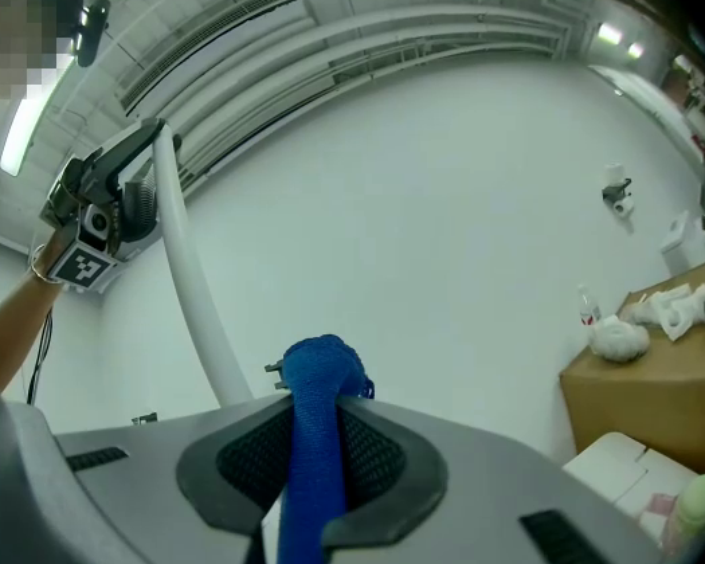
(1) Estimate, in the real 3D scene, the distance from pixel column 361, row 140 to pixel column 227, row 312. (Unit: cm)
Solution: 115.7 cm.
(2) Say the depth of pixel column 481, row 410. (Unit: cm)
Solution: 54.0 cm.
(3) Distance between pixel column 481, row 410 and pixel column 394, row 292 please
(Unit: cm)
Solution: 49.4 cm.
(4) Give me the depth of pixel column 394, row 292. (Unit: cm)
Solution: 72.4 cm.
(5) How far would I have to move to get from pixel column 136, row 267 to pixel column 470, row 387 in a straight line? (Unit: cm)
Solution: 245.3 cm.
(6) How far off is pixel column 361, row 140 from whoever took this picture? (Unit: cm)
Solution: 102.4 cm.
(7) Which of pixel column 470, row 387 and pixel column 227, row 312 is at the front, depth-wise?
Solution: Pixel column 470, row 387.
